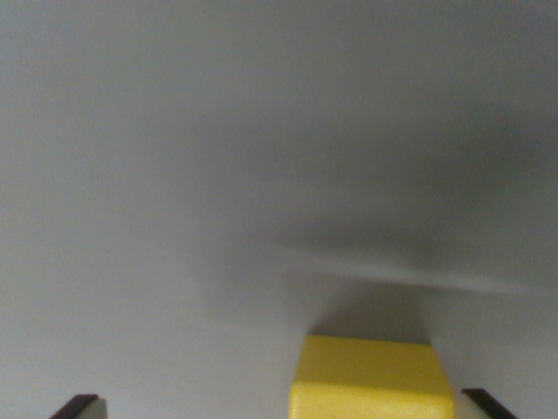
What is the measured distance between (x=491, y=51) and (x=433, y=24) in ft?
0.07

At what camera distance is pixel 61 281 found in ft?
0.65

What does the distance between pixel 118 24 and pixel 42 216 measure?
74 millimetres

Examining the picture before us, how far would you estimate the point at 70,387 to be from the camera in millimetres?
199

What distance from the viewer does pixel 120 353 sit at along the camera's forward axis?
196 millimetres

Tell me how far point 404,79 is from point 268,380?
11.4 centimetres

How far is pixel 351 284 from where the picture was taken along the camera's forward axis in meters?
0.18

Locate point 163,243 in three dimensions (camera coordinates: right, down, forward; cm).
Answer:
(-4.3, 1.0, 19.2)

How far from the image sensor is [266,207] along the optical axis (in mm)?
187

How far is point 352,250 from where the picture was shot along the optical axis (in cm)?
18.4

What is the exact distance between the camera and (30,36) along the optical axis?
0.629 feet

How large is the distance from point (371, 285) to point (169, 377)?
8.1cm

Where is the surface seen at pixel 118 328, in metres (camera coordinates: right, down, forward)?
(-0.060, 0.041, 0.196)

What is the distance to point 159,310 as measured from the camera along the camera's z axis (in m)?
0.19

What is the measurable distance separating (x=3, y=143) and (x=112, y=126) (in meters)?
0.04

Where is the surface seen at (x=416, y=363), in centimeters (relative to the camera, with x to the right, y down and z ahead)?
(4.1, 4.5, 16.4)

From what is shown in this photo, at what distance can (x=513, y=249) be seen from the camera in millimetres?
178

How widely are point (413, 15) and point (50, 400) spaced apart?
0.19 m
